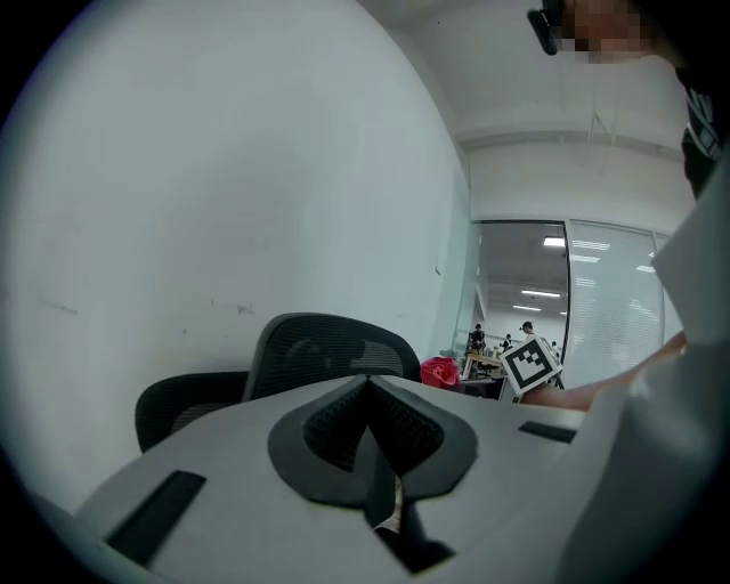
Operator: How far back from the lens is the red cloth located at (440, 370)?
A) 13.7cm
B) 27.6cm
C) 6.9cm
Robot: B)
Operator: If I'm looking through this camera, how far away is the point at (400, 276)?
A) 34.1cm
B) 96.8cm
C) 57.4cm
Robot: C)
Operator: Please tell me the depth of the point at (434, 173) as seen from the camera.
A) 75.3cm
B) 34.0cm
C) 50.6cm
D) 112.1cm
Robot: A)
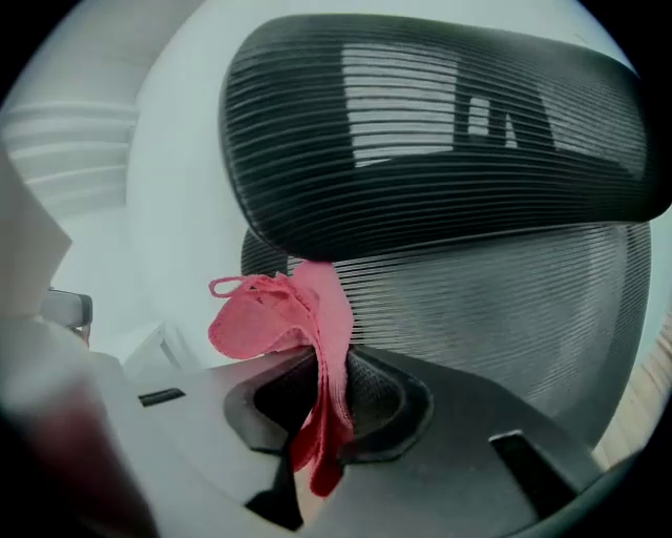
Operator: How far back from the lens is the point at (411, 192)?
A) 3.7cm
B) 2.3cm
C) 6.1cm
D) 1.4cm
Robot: C)
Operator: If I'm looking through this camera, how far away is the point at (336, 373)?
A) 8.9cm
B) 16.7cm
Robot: A)
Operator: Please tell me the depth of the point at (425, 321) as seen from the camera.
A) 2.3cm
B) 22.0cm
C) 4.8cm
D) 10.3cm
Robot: D)
